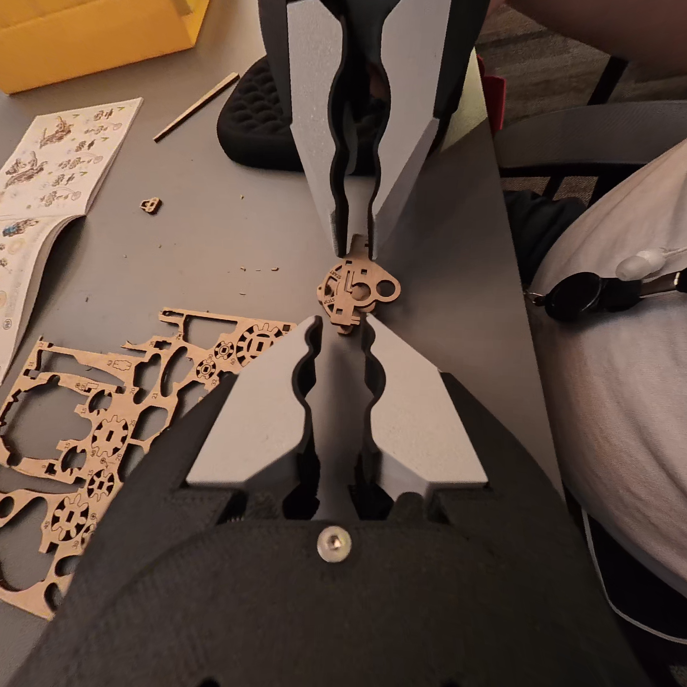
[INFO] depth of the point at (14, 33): 12 in
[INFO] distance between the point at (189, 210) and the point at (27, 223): 6 in
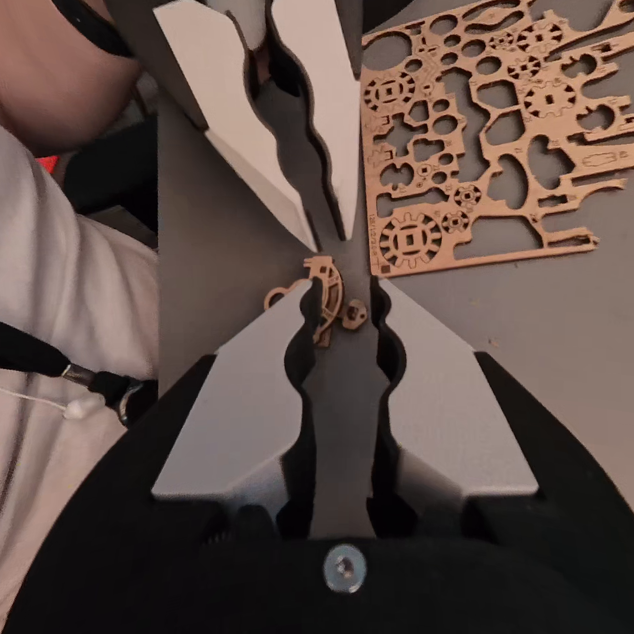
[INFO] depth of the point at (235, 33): 5 in
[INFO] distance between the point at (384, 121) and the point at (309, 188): 2 in
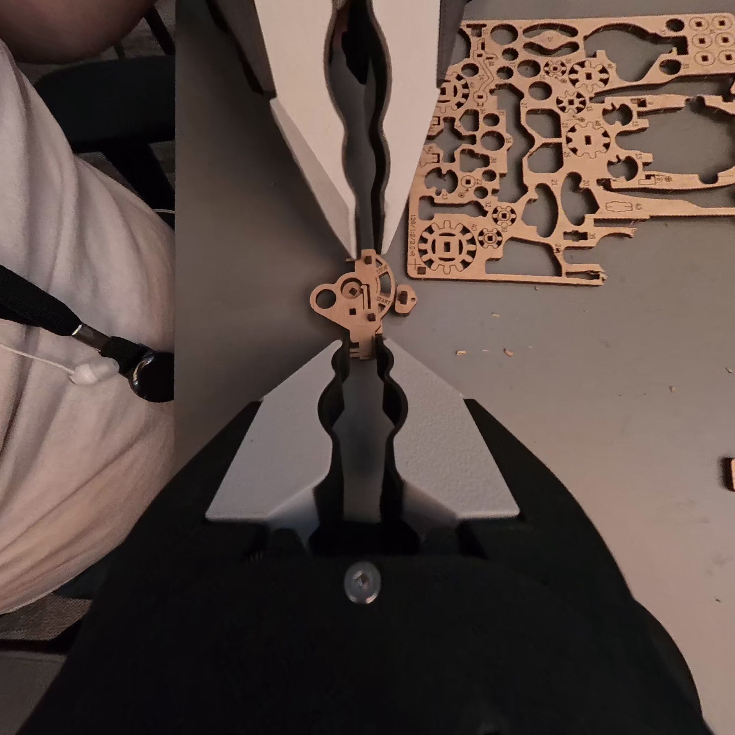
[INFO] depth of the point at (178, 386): 6 in
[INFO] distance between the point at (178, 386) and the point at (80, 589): 10 in
